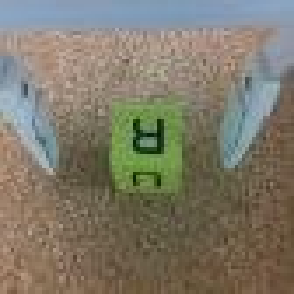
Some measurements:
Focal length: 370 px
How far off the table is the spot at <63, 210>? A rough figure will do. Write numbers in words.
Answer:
Zero centimetres
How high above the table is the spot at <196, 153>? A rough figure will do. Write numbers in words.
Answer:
Zero centimetres
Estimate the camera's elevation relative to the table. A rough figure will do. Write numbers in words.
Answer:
Twenty centimetres
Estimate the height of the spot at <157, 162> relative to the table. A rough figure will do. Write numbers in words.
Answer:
Four centimetres
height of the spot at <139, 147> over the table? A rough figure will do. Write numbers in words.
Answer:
Four centimetres
